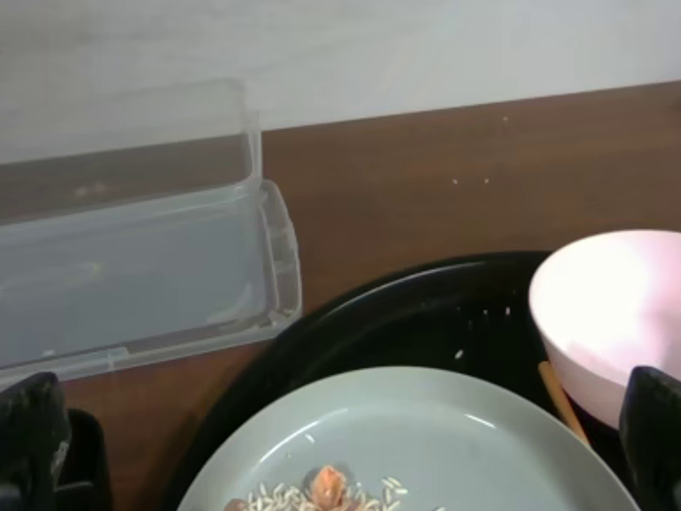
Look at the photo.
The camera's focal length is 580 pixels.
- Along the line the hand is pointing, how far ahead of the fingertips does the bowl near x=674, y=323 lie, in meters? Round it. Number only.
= 0.18
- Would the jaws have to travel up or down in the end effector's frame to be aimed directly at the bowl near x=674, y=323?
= down
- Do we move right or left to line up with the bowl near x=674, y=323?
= right
